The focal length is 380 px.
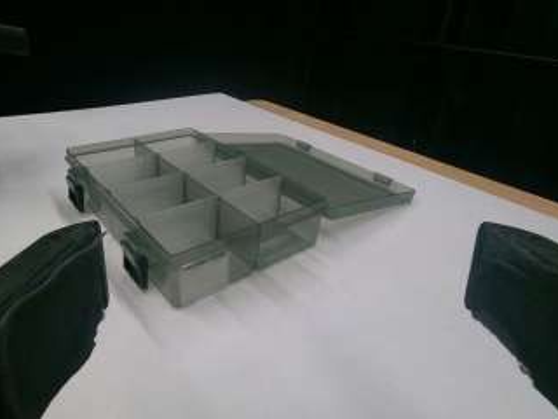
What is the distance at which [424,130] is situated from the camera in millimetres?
1598

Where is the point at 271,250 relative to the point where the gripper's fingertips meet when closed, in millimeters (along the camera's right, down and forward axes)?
(-7, 20, 152)

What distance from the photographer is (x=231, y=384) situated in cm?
18.7

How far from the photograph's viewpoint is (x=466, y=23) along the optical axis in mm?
1429

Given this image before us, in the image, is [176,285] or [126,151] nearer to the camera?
[176,285]

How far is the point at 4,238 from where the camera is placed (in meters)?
0.270

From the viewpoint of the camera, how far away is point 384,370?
0.679ft

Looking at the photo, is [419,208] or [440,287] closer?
[440,287]

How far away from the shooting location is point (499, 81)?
1.466 m

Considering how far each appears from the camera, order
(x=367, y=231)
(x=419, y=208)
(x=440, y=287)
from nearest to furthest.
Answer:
(x=440, y=287) → (x=367, y=231) → (x=419, y=208)

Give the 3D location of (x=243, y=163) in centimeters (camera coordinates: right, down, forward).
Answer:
(-3.3, -4.2, 33.9)

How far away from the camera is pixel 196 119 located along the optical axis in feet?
1.871

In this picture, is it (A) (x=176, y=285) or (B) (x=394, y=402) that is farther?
(A) (x=176, y=285)

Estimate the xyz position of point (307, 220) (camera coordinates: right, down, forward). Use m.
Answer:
(0.020, 0.008, 0.278)

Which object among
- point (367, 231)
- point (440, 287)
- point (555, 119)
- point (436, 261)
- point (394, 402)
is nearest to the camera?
point (394, 402)

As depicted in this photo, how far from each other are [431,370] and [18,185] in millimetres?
369

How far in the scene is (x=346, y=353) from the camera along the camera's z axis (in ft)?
0.702

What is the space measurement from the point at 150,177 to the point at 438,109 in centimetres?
146.8

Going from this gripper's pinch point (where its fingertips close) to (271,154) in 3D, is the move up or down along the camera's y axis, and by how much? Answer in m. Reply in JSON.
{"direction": "up", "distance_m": 0.074}

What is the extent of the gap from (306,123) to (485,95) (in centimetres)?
116.6

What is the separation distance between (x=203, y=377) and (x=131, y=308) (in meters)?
0.067

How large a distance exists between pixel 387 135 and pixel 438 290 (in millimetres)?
1351

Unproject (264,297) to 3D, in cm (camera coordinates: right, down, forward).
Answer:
(-1.0, 5.7, 24.5)

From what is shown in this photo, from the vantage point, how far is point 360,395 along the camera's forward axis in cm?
19.2

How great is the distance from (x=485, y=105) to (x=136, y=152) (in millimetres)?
1531

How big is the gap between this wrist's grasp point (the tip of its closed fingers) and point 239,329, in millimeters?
126

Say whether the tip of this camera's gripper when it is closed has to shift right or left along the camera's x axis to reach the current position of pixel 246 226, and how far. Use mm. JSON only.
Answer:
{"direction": "left", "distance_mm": 23}
